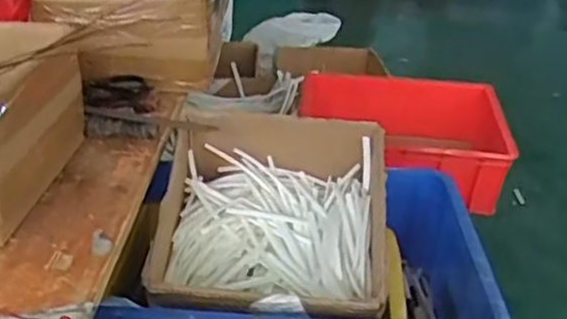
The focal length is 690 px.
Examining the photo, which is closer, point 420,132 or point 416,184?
point 416,184

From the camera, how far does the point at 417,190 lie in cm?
121.2

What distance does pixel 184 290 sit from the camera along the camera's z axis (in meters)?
0.87

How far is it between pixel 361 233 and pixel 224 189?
0.24 metres

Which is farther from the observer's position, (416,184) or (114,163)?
(416,184)

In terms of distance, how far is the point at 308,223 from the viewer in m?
1.08

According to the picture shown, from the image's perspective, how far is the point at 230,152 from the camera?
1.11m

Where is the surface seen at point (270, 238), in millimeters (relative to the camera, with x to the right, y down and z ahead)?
(-20, 121, 1050)

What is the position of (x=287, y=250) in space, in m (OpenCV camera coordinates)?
(0.005, 0.137, 1.034)

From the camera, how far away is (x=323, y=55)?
2445 millimetres

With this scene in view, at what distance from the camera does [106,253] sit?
30.99 inches

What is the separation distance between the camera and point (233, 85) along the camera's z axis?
2026 millimetres

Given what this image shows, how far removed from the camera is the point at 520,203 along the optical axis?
281.4cm

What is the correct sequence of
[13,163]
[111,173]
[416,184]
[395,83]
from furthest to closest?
[395,83]
[416,184]
[111,173]
[13,163]

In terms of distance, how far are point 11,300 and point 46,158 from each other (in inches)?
8.36

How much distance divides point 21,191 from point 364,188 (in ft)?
1.81

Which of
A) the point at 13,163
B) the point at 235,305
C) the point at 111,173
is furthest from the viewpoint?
the point at 111,173

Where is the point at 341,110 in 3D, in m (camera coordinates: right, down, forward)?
(0.139, -0.118, 1.718)

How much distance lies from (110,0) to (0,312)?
649 millimetres

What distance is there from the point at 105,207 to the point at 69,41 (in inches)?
8.86

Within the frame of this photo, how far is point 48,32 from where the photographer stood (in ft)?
3.19

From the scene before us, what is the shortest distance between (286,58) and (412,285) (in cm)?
129.4

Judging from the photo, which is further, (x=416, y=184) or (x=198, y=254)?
(x=416, y=184)
